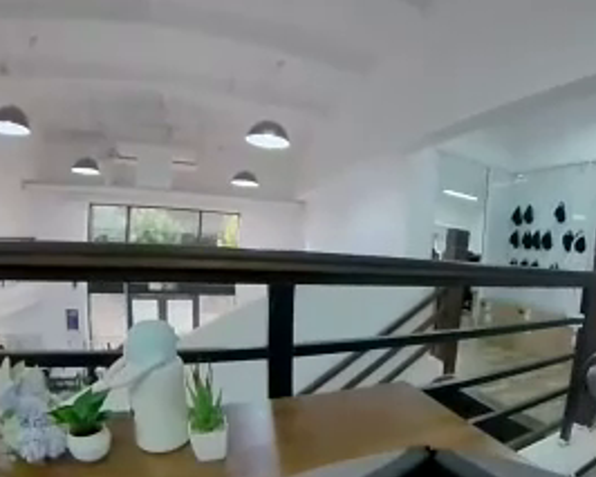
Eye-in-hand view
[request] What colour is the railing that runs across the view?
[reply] Black
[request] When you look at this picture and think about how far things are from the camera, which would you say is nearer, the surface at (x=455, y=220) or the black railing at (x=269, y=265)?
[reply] the black railing at (x=269, y=265)
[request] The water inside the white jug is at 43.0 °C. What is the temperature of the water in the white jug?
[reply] 43.0 °C
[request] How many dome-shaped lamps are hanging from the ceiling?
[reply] There are four dome-shaped lamps hanging from the ceiling.
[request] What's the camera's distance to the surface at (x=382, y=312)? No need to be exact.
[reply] approx. 2.3 m
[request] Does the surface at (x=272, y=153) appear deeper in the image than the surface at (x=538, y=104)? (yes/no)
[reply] yes
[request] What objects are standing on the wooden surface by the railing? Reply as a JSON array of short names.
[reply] ["white jug", "green potted plant in a round pot", "green potted plant in a squarish pot", "pale blue and white flowers"]
